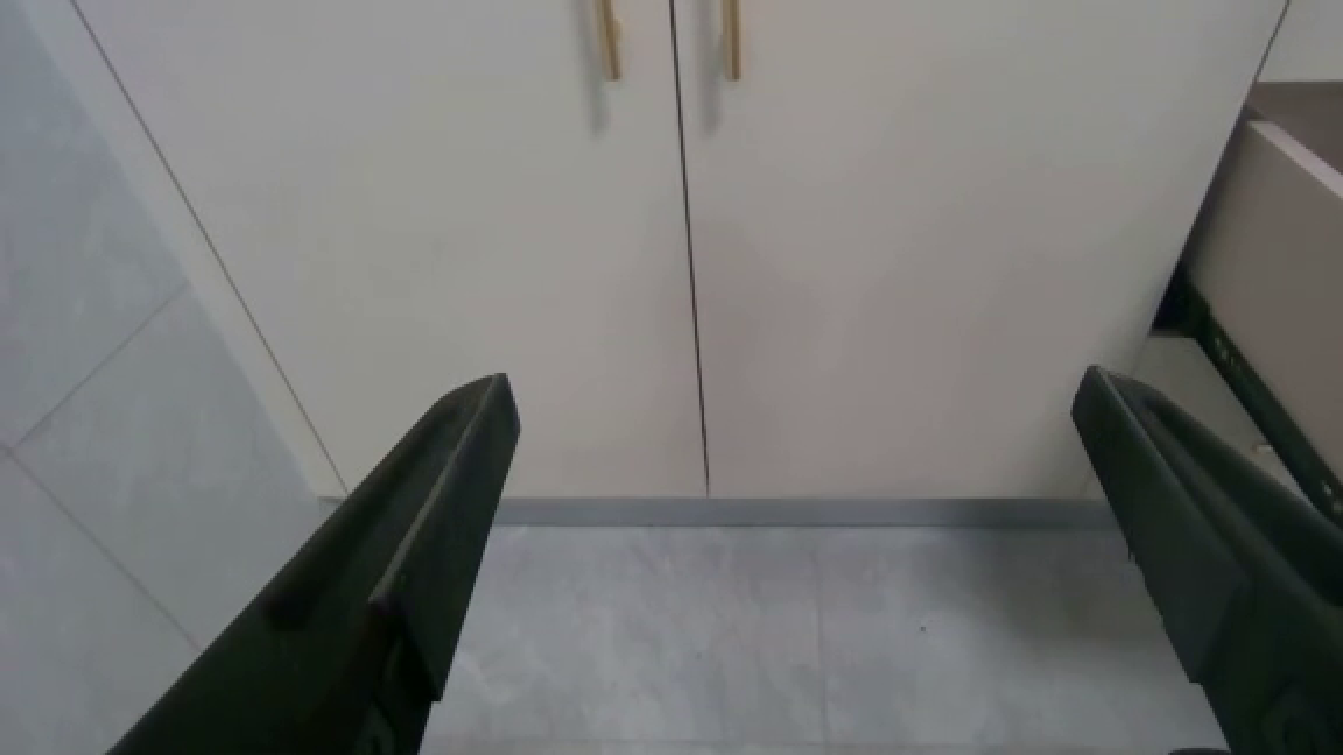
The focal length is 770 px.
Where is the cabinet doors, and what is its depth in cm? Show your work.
Location: (698, 208)
Endpoints: (693, 248), (1180, 248)
Size in the image = 1180 - 693 = 487 px
Real size ≈ 40.7 cm
Distance from the camera = focal length * real size / size in the image = 770 * 40.7 / 487 = 64.4 cm
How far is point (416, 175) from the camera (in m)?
0.588
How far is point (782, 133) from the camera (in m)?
0.567
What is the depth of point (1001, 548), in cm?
92.7
